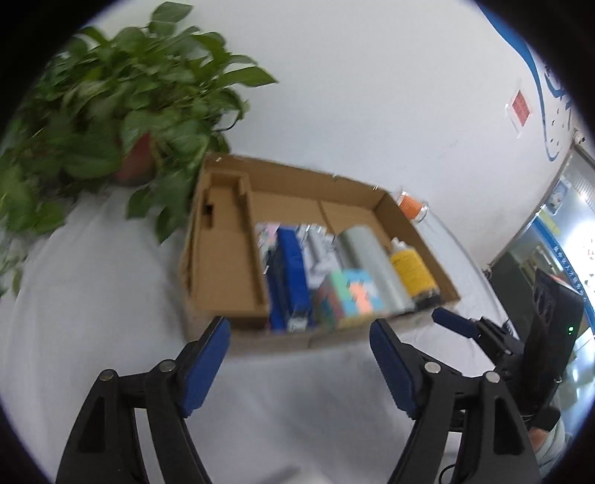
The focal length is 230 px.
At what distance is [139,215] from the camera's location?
0.285 m

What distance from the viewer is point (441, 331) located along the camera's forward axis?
0.372 metres

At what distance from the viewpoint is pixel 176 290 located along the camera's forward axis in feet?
0.817

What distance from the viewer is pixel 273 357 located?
9.57 inches

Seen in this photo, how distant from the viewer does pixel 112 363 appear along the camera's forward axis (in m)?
0.160

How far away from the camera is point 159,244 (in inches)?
10.91

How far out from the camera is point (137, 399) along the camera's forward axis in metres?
0.055

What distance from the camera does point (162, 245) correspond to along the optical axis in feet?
0.916

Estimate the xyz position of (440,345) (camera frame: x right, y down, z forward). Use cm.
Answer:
(27.5, 17.6, 34.6)

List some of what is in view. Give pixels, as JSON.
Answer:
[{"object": "grey cylinder", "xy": [372, 264]}, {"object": "yellow bottle", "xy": [411, 270]}, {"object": "pastel cube puzzle", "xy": [350, 298]}, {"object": "doorway", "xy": [558, 238]}, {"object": "potted green plant", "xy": [123, 123]}, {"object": "blue box", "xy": [288, 276]}]
